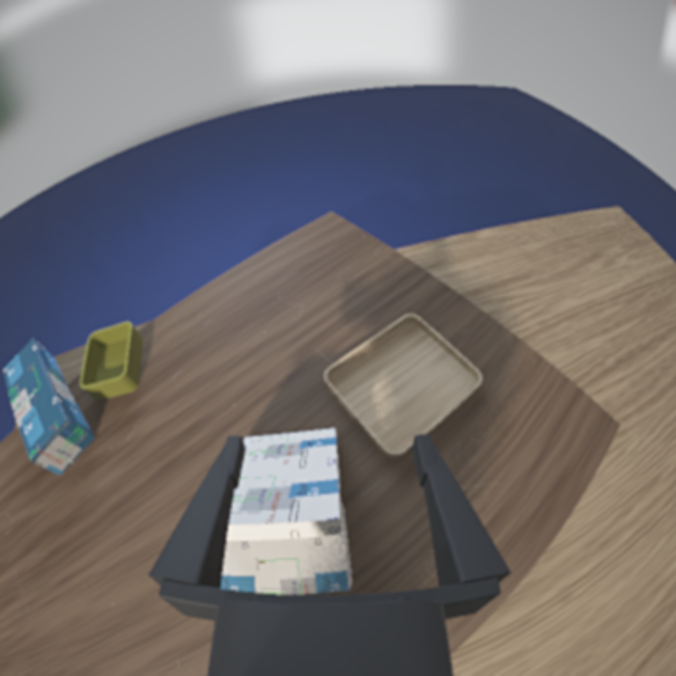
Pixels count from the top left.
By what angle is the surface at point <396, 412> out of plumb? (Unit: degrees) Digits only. 90
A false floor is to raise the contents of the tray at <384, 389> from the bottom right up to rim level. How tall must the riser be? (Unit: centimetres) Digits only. 1
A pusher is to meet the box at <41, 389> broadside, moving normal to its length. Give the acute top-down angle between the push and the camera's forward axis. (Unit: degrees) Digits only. 39
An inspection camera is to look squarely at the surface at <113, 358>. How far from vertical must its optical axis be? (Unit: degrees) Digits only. 0
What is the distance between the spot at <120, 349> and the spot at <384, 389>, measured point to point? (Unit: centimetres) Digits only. 27
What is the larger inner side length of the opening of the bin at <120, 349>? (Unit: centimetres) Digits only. 6
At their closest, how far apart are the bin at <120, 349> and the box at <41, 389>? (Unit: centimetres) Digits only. 2
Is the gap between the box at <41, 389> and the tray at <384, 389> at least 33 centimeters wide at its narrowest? No.
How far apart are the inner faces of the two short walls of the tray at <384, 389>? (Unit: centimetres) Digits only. 10
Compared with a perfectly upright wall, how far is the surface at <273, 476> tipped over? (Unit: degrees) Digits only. 39
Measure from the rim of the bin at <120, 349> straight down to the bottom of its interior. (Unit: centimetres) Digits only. 2
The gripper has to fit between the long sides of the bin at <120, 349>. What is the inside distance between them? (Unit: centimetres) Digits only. 5
